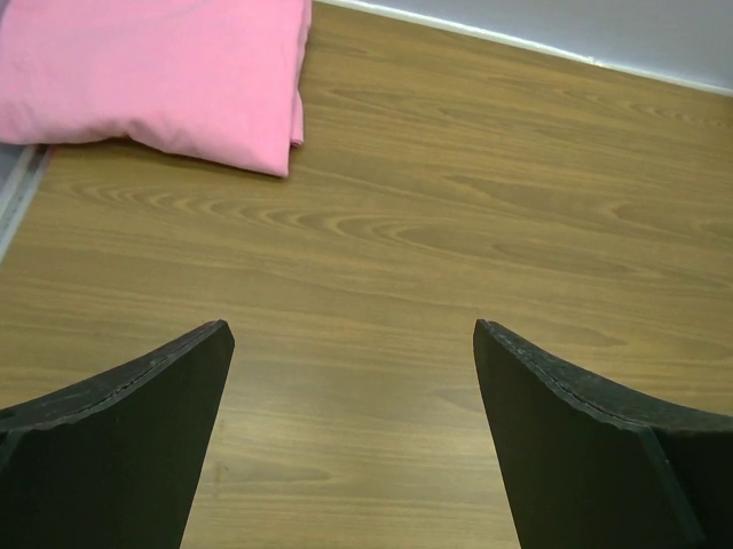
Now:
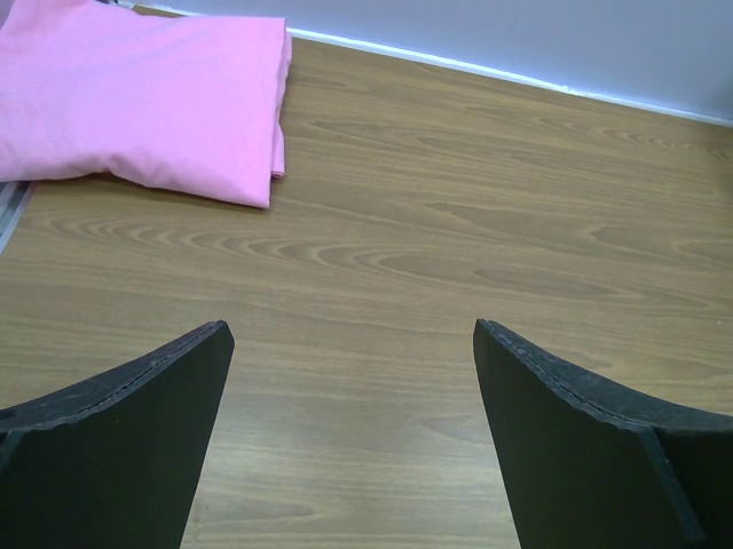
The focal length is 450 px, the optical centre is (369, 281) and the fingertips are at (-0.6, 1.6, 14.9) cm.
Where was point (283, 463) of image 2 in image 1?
[300, 429]
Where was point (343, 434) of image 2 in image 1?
[359, 403]
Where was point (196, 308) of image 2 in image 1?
[215, 275]
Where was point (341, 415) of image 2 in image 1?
[358, 384]
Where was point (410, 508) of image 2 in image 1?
[423, 476]
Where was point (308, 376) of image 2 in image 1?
[325, 346]
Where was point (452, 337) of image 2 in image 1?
[469, 311]
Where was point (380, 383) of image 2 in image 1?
[396, 354]
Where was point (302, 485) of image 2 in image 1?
[319, 451]
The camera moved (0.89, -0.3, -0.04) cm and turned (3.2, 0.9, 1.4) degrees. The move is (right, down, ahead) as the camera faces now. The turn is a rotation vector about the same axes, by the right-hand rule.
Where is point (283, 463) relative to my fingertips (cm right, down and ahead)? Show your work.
In image 1: (300, 429)
Lens distortion: small
Corrected for the turn = (300, 429) rotated by (-3.2, -0.9, -1.4) degrees = (295, 460)
Parallax in x = 295 - 283 = 12 px
Pixels from centre = 295 - 369 = -74 px
Depth = (focal length * move right - pixels from centre * move ahead) / parallax = (450 * 0.89 - (-74) * (-0.04)) / 12 = (400.5 - 2.96) / 12 = 397.54 / 12 = 33.1 cm
Right of the camera ~ -6.4 cm
Down from the camera ~ 13.6 cm
Offset = (right, down, depth) - fingertips = (-6.4, 13.6, 33.1) - (-0.6, 1.6, 14.9) = (-5.8, 12.0, 18.2) cm
If I closed now, would that point be between the fingertips? no
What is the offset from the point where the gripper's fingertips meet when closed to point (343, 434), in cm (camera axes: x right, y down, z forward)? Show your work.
In image 1: (359, 403)
Lens distortion: small
Corrected for the turn = (359, 403) rotated by (-3.2, -0.9, -1.4) degrees = (355, 431)
Parallax in x = 355 - 343 = 12 px
Pixels from centre = 355 - 369 = -14 px
Depth = (focal length * move right - pixels from centre * move ahead) / parallax = (450 * 0.89 - (-14) * (-0.04)) / 12 = (400.5 - 0.56) / 12 = 399.94 / 12 = 33.3 cm
Right of the camera = (x - centre x) * depth / focal length = (343 - 369) * 33.3 / 450 = -1.9 cm
Down from the camera = (y - centre y) * depth / focal length = (434 - 281) * 33.3 / 450 = 11.3 cm
Offset = (right, down, depth) - fingertips = (-1.9, 11.3, 33.3) - (-0.6, 1.6, 14.9) = (-1.3, 9.7, 18.4) cm
If I closed now, would that point be between the fingertips? no
